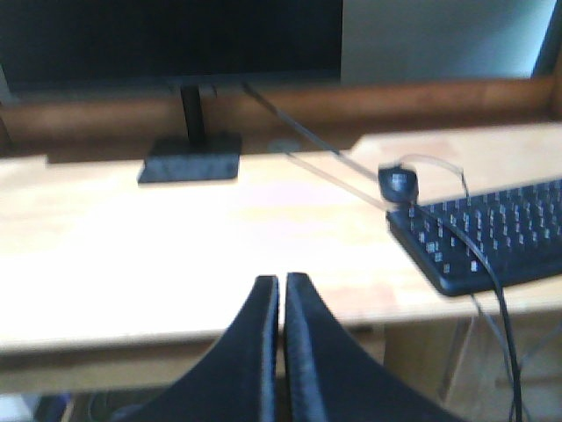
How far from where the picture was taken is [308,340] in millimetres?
83

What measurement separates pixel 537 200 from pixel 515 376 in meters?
0.26

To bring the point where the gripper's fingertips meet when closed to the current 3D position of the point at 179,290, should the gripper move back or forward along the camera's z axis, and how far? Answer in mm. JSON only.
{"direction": "forward", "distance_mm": 418}

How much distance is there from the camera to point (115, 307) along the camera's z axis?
519 millimetres

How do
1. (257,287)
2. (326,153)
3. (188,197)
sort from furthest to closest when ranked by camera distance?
1. (326,153)
2. (188,197)
3. (257,287)

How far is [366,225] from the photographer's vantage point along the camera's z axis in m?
0.64

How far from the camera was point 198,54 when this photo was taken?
0.70 metres

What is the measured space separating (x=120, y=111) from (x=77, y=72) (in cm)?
18.6

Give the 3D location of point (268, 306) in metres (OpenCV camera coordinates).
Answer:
(-0.003, 0.024, 0.096)

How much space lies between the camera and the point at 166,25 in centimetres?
67.5

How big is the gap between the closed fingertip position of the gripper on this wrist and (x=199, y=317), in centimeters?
40.7

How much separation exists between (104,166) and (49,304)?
348 mm

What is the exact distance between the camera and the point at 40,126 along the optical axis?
0.89 m

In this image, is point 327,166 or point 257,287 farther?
point 327,166

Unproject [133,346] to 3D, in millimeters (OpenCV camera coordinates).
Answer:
(-179, 181, 532)

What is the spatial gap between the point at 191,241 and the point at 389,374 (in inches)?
22.43

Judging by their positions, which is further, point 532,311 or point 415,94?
point 415,94

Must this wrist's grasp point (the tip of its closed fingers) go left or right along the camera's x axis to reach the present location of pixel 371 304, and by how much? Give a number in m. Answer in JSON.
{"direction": "right", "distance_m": 0.105}

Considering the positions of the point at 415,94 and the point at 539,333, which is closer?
the point at 539,333

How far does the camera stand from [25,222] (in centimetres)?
66.9

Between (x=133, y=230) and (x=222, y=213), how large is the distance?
0.13 m

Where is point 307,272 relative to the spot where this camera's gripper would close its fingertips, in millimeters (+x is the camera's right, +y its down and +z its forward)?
(35, 67, 438)

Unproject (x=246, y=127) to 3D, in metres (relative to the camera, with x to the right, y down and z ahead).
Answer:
(-0.073, -0.150, 0.923)

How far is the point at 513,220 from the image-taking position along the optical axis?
0.59m

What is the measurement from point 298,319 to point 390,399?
31mm

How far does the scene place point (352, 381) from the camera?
0.226 feet

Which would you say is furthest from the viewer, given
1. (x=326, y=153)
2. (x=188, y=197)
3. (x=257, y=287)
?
(x=326, y=153)
